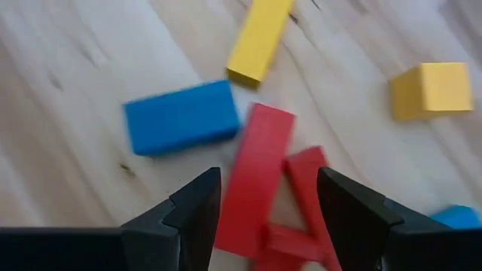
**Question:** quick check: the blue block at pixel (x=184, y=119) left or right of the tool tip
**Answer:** Left.

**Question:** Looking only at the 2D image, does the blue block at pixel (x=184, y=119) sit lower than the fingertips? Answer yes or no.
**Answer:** No.

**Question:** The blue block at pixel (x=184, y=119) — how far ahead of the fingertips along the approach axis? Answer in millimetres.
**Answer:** 32 mm.

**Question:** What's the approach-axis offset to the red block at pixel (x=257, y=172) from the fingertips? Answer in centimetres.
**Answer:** 3 cm.

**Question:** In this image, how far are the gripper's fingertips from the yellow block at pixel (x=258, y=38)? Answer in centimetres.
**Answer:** 9 cm.

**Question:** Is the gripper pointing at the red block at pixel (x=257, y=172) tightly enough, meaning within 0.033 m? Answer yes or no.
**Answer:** Yes.

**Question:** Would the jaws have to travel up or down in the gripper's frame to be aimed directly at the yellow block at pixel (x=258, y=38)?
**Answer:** Up.

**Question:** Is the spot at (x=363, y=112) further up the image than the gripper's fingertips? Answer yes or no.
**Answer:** Yes.

